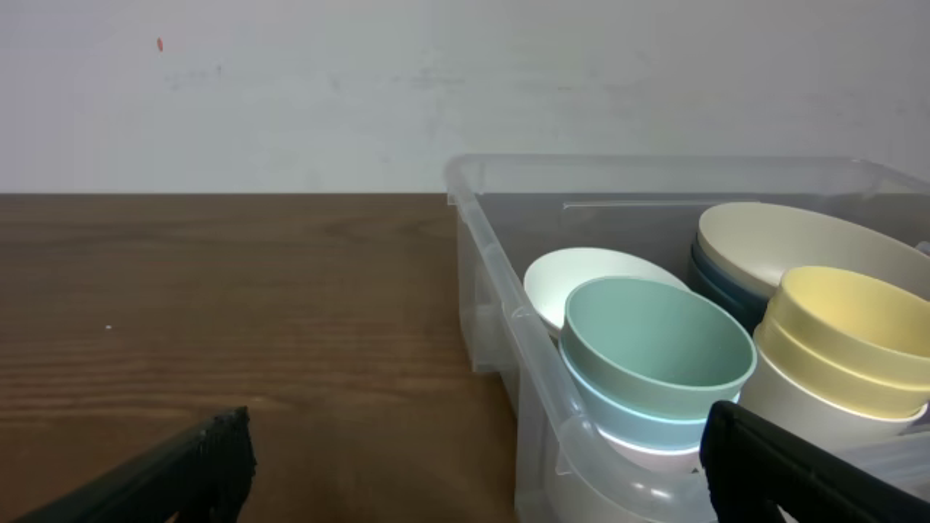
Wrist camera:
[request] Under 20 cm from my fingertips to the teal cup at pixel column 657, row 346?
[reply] Yes
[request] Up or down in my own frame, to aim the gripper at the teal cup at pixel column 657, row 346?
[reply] down
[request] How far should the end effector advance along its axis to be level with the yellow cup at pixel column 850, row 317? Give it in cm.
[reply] 14.4
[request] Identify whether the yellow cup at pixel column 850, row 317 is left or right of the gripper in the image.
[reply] right
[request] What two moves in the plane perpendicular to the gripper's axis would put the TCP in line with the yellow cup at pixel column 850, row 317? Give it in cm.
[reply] right by 20.8 / down by 6.6
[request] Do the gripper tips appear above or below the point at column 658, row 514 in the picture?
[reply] Above
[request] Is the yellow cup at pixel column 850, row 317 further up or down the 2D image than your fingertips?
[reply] Up
